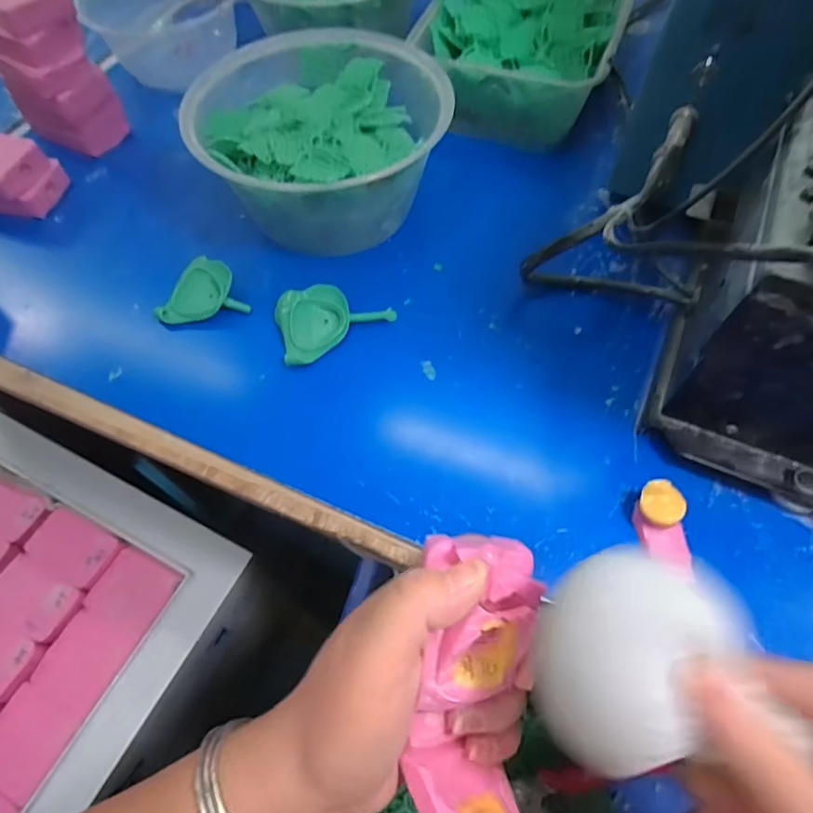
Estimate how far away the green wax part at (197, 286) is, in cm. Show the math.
Edge pixels: (154, 309), (251, 309)
Actual size ≈ 6.3 cm
Apparent size = 251 − 154 = 97 px
Focal length ≈ 530 px
Depth = focal length × actual size / apparent size = 530 × 6.3 / 97 = 34.4 cm
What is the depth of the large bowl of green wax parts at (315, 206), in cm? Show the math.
Edge pixels: (177, 113), (454, 113)
Actual size ≈ 19.1 cm
Apparent size = 454 − 177 = 277 px
Depth = focal length × actual size / apparent size = 530 × 19.1 / 277 = 36.5 cm
